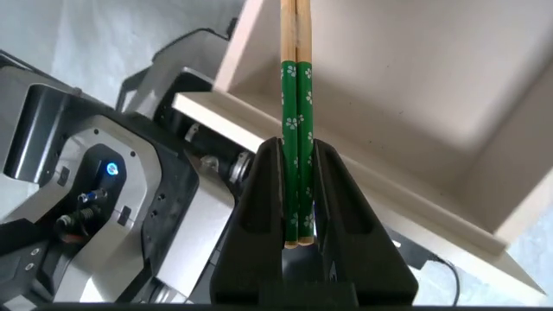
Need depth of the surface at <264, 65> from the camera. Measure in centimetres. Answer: 39.0 cm.
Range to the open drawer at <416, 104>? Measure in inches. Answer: 16.9 in.
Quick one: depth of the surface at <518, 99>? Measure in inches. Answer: 14.6 in.
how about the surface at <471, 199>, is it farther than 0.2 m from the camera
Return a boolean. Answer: True
